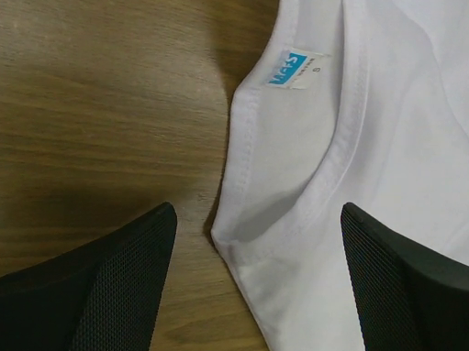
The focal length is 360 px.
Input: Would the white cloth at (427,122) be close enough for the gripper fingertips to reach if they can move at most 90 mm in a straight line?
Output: no
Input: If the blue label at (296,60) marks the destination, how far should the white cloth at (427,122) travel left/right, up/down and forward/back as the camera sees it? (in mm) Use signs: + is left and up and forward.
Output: [95, 17, -84]
